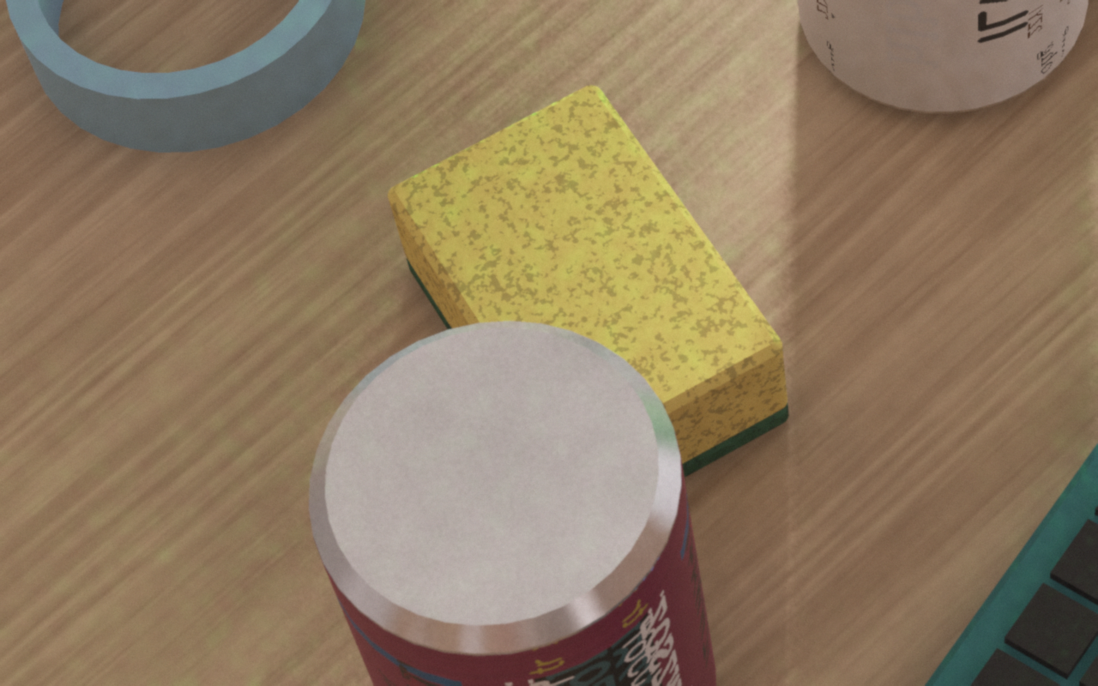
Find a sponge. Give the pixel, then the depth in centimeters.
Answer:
(596, 266), 67.1 centimeters

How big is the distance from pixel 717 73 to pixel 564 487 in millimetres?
211

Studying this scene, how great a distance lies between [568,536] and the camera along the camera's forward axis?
55.1 cm

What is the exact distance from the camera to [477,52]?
2.464ft

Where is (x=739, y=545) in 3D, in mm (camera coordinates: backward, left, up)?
(-668, -44, -47)

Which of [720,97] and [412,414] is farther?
[720,97]

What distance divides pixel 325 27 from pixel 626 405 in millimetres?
210

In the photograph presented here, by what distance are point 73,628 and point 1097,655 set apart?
9.38 inches

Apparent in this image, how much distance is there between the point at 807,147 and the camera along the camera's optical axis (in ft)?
2.373

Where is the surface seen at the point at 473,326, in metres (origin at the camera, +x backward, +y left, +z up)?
(-0.581, 0.015, 0.003)

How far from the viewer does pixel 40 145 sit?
0.752 metres

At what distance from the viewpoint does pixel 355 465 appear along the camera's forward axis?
56.4cm

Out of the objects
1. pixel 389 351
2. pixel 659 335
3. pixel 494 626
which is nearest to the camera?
pixel 494 626

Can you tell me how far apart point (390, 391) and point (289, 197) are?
0.173m

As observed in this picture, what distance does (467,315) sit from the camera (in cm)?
66.9

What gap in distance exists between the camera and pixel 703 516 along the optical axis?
2.209 ft

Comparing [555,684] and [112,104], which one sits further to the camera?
[112,104]

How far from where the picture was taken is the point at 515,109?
74.0cm
